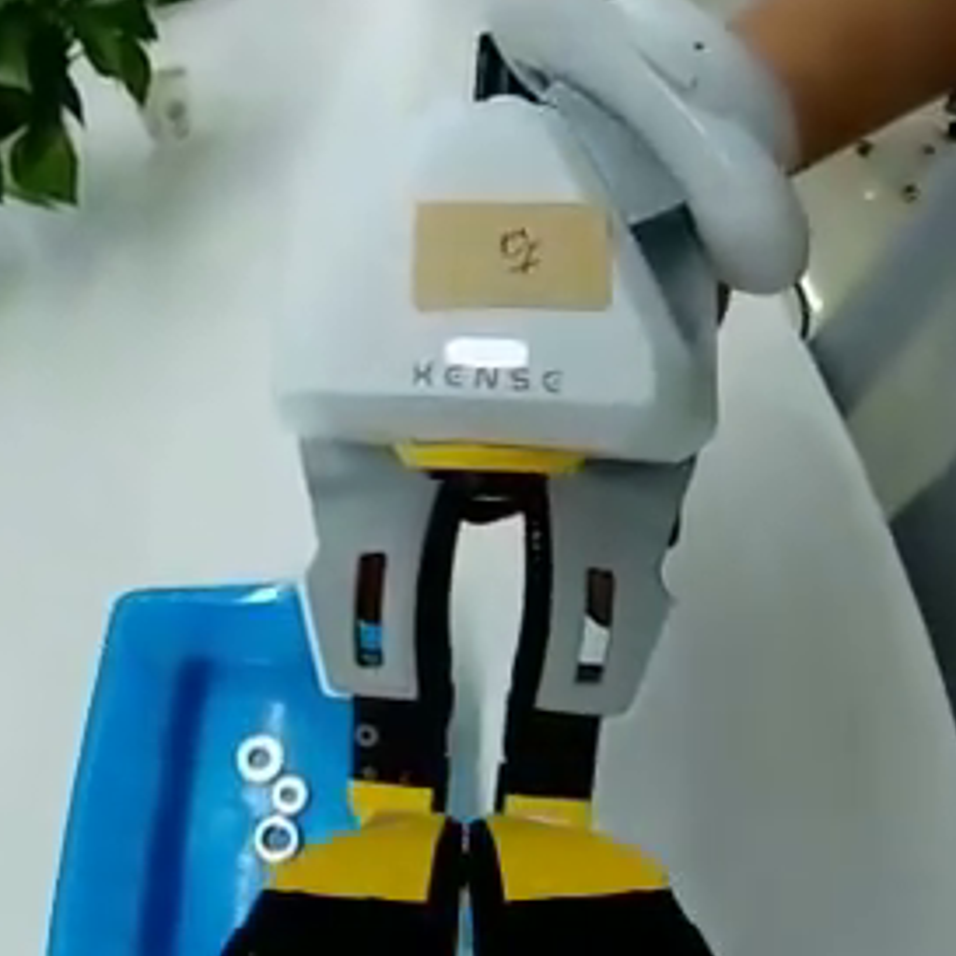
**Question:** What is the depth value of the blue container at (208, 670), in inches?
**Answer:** 12.1

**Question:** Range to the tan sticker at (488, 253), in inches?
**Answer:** 3.5

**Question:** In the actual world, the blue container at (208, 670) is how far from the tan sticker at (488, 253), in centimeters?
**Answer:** 27.0

